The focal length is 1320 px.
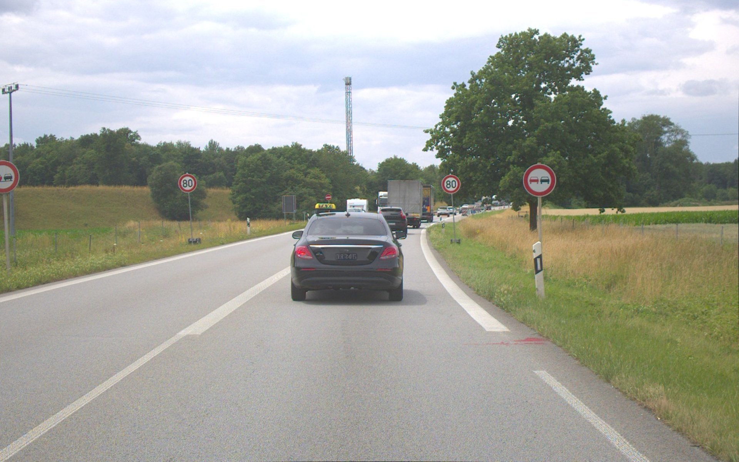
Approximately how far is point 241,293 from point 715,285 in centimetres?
886

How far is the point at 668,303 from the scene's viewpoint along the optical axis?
75.2 ft

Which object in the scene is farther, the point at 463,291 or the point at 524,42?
the point at 524,42

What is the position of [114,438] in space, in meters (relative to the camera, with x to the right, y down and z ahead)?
(-1.63, 1.37, 8.54)

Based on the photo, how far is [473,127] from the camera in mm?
75906

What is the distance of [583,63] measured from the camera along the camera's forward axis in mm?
76492

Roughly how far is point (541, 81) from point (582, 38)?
16.3 feet

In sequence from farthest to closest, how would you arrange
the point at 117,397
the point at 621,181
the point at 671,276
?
1. the point at 621,181
2. the point at 671,276
3. the point at 117,397

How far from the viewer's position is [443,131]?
75773mm

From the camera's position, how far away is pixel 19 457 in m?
7.96

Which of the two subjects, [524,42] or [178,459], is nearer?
[178,459]

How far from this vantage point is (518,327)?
16.7 meters

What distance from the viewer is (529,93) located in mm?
76499

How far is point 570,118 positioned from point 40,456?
217 ft

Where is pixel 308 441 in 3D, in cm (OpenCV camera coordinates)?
(-37, 137, 847)

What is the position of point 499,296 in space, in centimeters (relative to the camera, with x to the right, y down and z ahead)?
(223, 117, 2214)

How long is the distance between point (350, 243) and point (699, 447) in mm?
11862

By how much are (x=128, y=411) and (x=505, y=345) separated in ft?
18.9

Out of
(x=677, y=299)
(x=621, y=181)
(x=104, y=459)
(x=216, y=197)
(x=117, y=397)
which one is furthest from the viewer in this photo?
(x=621, y=181)

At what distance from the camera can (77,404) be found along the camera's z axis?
32.9 ft

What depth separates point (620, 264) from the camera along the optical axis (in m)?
36.0

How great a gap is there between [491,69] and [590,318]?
203 ft

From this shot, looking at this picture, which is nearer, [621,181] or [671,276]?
[671,276]
